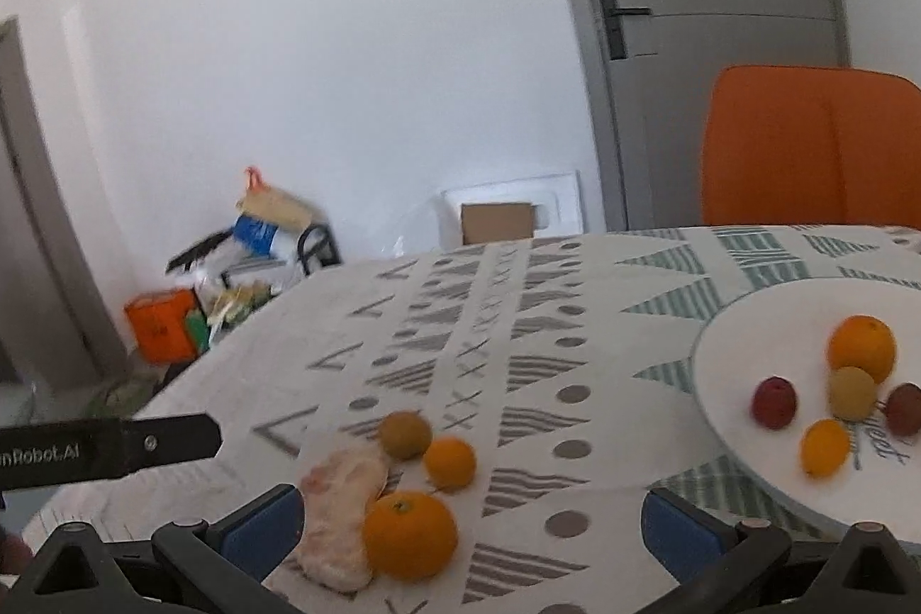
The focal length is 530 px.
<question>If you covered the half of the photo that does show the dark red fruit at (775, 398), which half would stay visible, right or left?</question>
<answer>Left.</answer>
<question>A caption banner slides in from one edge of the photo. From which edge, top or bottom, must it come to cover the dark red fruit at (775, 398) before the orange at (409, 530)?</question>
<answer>Top.</answer>
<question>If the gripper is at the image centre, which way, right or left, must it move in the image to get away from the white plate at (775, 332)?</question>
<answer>Left.</answer>
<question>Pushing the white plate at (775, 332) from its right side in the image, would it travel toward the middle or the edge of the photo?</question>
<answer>The middle.</answer>
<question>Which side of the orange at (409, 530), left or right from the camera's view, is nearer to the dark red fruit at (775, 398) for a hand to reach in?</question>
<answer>Right.</answer>
